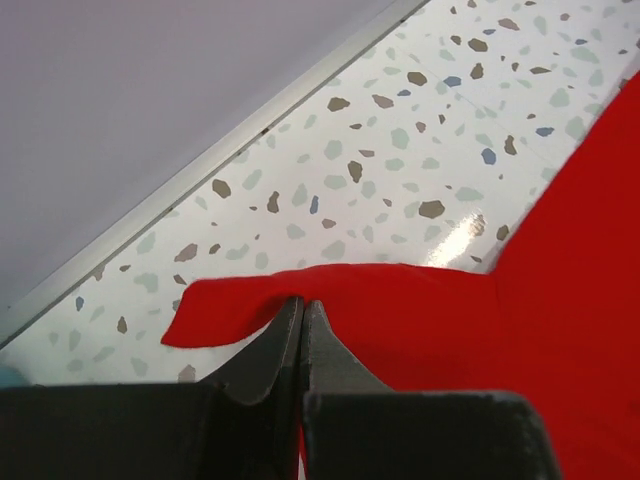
Operator: Would you say the point at (90, 421) is behind the point at (186, 179), depth-wise, from the camera's view?
(a) No
(b) Yes
Robot: (a) No
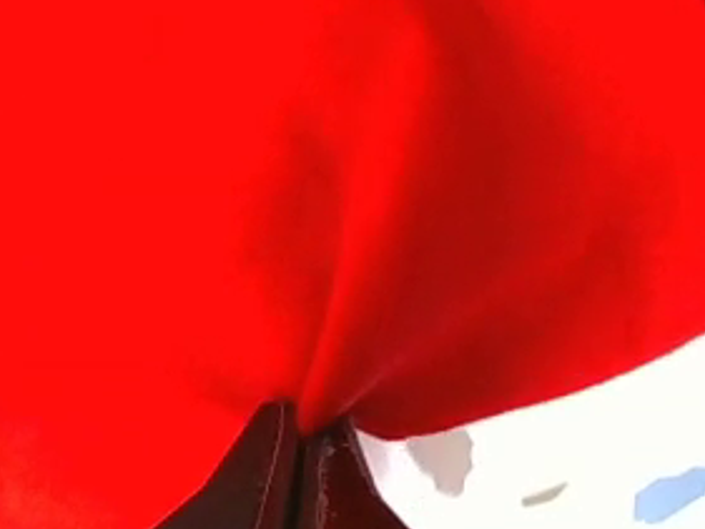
Operator: Would you say the point at (686, 362) is behind the point at (244, 439), depth-wise, from the camera's view?
(a) Yes
(b) No
Robot: (a) Yes
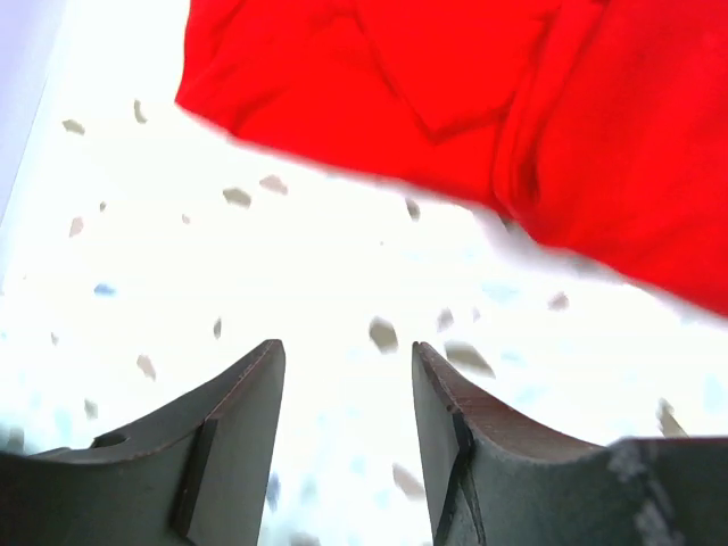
Operator: Would you say the point at (166, 102) is behind the point at (251, 448), depth-wise, from the camera's view?
(a) No
(b) Yes
Robot: (b) Yes
